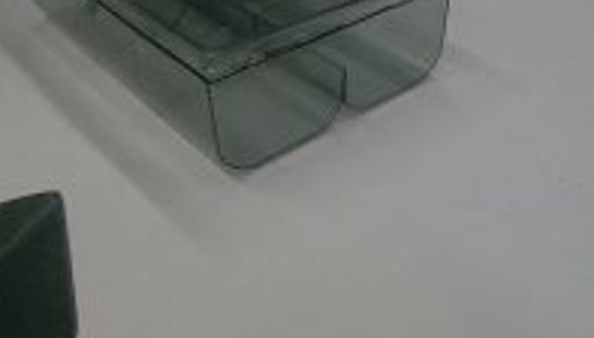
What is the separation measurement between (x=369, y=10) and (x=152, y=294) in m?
0.13

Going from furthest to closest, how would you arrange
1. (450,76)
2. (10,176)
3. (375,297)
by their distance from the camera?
(450,76) > (10,176) > (375,297)

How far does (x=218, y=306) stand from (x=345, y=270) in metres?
0.04

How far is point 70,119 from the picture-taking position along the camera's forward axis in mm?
284

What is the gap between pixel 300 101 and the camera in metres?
0.26

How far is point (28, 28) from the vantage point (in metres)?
0.35

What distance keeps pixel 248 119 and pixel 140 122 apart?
62mm

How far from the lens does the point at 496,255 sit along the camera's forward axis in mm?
217

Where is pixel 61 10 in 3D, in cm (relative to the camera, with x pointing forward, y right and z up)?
(31.6, -11.3, 7.6)

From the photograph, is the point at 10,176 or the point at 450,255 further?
the point at 10,176

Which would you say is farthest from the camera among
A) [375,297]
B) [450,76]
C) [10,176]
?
[450,76]

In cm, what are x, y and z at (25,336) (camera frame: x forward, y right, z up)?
(7.7, -3.2, -2.0)

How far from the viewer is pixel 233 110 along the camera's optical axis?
0.23 metres

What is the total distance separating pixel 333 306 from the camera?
0.20 metres

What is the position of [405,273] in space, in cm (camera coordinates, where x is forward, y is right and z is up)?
(21.2, 3.5, -3.4)

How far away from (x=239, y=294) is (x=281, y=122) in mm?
77

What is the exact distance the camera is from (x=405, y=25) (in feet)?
0.90

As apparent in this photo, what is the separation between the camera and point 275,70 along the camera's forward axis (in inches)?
9.37

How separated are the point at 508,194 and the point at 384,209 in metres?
0.05

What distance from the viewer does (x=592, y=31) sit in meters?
0.33

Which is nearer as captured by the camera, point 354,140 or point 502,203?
point 502,203

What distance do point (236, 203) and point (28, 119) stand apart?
11.0 cm

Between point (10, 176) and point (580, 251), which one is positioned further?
point (10, 176)
